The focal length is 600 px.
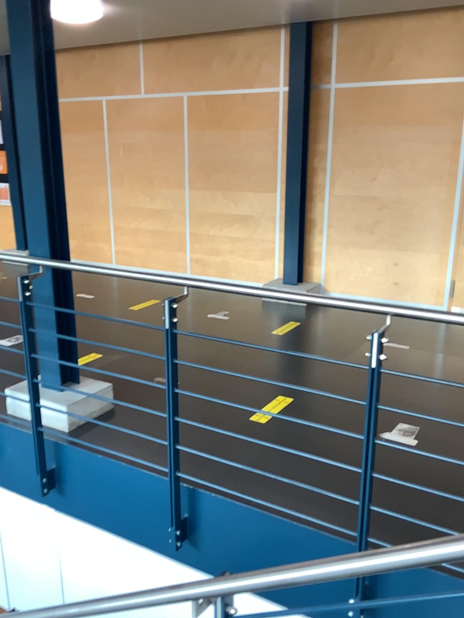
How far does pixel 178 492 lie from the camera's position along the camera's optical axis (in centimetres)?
287

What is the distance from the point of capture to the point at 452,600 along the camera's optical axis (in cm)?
215

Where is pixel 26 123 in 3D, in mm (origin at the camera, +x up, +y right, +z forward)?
(972, -1077, 3156)

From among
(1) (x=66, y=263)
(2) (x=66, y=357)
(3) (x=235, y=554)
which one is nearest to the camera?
(3) (x=235, y=554)

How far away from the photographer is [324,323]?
476cm

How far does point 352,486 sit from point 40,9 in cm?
279

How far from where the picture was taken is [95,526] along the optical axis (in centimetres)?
318

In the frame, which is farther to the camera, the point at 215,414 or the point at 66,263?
the point at 215,414

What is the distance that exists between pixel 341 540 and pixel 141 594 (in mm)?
1197

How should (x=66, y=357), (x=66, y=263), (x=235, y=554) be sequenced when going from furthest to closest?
1. (x=66, y=357)
2. (x=66, y=263)
3. (x=235, y=554)

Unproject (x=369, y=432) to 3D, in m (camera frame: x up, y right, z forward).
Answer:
(-0.44, 0.49, 2.13)

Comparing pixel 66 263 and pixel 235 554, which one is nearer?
pixel 235 554

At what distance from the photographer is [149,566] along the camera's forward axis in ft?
9.98

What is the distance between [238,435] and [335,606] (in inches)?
38.5

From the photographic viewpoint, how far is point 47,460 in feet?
10.8

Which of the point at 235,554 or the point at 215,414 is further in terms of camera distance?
the point at 215,414

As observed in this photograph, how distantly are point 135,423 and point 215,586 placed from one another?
2071 millimetres

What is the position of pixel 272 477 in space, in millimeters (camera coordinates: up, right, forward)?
(-793, 190, 2800)

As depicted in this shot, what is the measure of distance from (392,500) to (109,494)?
1429mm

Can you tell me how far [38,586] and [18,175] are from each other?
95.9 inches

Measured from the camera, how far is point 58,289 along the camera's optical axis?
3331 millimetres

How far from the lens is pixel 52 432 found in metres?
3.25

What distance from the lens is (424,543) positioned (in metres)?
1.06
